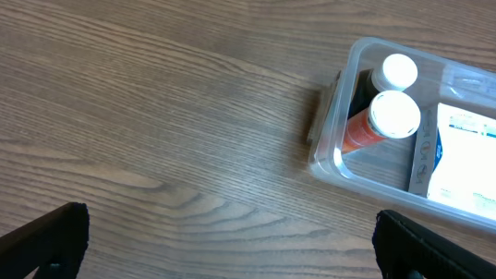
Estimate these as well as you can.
Input: What's the approach-axis offset to the white cap near (393, 76) from the fingertips, in inches?
Output: Roughly 6.3 inches ahead of the tips.
Input: whats the distance gripper tips -> the white box near (464, 140)
Report lengths in inches.
Output: Something like 12.8 inches.
Input: How far must the arm move sideways so the gripper is aligned with the white cap near (393, 76), in inches?
Output: Something like 5.2 inches right.
